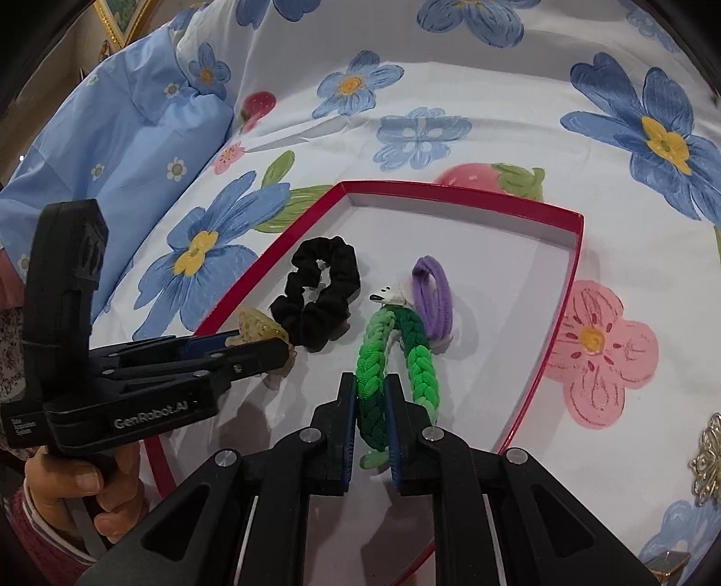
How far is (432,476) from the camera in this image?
64mm

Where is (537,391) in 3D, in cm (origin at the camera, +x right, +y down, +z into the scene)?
(8.1, 3.9, 11.0)

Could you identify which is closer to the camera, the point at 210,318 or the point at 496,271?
the point at 496,271

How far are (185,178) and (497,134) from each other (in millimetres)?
555

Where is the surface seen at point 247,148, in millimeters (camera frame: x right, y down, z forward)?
(-211, -285, 400)

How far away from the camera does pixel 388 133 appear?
277mm

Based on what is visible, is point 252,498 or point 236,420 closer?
point 252,498

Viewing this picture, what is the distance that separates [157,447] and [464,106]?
44.2 cm

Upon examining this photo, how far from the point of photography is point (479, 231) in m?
0.175

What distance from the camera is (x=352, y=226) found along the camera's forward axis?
23.1 cm

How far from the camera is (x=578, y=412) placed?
0.313ft

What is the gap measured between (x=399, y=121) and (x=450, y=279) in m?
0.227

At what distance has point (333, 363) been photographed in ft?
0.534

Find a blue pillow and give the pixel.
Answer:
[117, 149]

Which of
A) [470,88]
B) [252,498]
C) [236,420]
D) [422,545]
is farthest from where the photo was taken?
[470,88]

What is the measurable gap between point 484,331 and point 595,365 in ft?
0.215

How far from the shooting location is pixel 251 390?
0.172m

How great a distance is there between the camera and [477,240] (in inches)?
6.77
